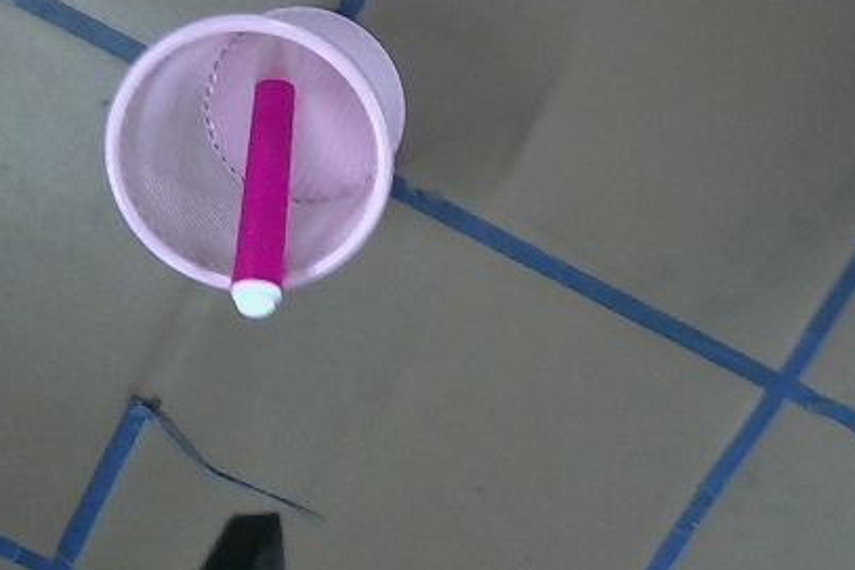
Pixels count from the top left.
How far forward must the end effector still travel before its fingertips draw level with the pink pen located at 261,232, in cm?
15.1
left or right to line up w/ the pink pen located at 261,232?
left
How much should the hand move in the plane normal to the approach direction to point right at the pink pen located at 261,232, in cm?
left by 8.9; up by 2.8
